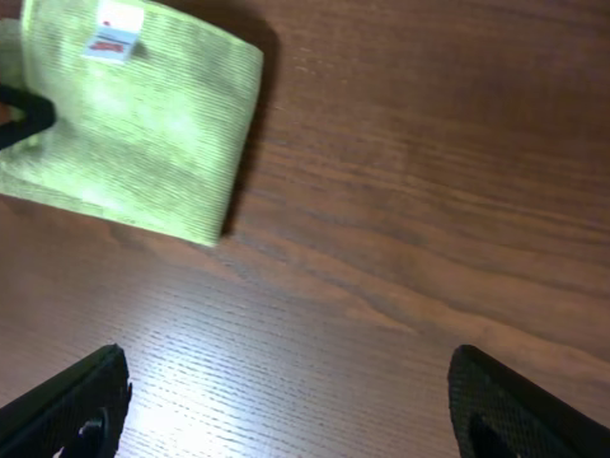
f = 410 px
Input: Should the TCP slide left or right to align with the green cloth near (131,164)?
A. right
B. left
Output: B. left
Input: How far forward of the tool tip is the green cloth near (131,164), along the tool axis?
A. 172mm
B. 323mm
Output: A. 172mm
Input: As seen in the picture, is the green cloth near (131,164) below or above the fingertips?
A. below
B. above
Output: B. above
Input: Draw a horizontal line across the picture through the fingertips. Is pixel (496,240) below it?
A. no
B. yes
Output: A. no
